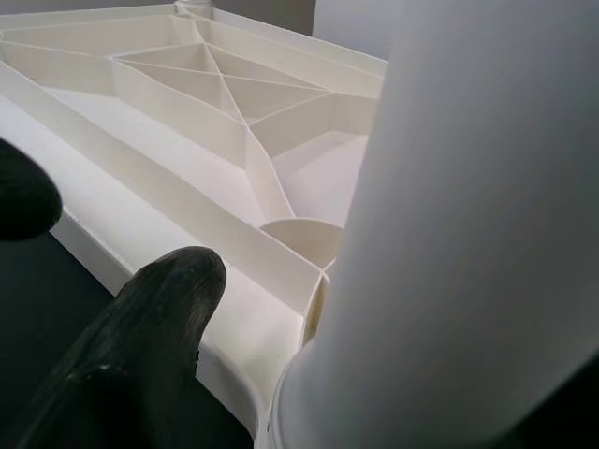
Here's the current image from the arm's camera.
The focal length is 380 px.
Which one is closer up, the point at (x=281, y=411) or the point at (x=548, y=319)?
point at (x=548, y=319)

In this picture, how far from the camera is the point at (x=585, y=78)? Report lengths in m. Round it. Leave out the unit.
0.05

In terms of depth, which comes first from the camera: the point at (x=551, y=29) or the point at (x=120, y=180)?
point at (x=551, y=29)

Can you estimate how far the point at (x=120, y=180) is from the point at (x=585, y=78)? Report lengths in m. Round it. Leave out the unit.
0.18

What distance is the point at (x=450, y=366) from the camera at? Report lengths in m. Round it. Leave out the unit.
0.06

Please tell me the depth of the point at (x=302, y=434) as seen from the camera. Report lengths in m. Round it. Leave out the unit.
0.07

